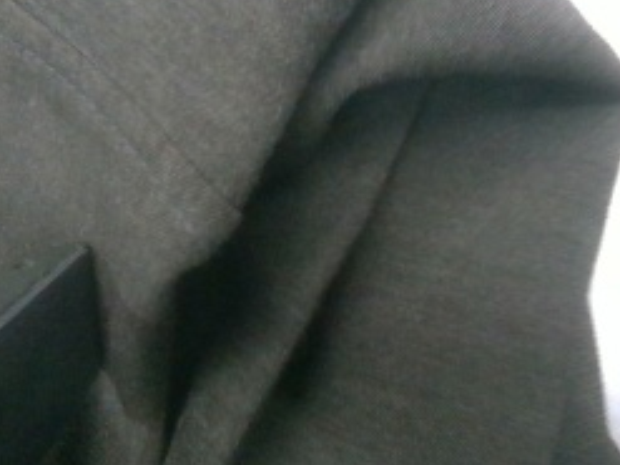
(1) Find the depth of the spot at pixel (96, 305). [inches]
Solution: 3.7
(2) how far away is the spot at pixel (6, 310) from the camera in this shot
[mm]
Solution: 73
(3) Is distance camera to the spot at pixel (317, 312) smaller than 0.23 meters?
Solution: yes
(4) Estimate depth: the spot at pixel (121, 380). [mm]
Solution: 96
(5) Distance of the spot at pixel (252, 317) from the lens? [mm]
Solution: 96
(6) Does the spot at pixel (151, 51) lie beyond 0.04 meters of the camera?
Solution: yes
